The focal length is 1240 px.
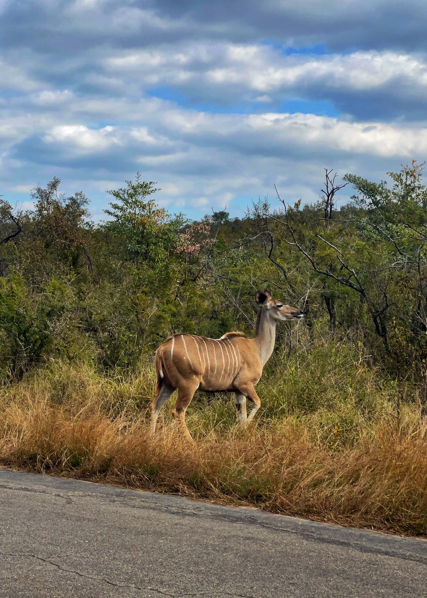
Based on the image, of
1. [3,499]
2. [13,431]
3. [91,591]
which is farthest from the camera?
[13,431]

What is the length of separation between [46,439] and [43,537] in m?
4.49

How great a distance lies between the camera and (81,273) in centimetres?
3030

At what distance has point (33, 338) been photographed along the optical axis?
2067cm

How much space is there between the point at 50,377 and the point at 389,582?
39.4ft

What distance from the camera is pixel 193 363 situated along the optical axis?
15398 millimetres

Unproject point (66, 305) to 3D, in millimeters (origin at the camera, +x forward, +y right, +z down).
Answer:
(20797, -2465, 111)

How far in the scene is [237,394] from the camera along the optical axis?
16437 millimetres

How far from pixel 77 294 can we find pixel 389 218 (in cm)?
958

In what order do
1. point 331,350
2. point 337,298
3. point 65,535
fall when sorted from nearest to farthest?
1. point 65,535
2. point 331,350
3. point 337,298

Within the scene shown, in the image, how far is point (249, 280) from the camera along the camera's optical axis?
72.1 feet

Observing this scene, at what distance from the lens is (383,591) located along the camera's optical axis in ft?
23.3

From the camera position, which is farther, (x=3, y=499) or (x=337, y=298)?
(x=337, y=298)

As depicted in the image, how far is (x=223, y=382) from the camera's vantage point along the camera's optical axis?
16.1m

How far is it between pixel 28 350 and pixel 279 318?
4.83 metres

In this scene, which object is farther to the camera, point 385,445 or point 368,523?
point 385,445

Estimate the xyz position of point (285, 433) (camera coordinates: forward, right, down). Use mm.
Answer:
(13070, 762, 1423)

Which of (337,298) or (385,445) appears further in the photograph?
(337,298)

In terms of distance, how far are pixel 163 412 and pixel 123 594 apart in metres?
9.37

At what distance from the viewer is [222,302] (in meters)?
22.1

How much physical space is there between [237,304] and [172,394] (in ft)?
14.2

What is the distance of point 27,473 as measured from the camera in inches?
489

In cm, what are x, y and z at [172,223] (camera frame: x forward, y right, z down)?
(4850, -160, -297)
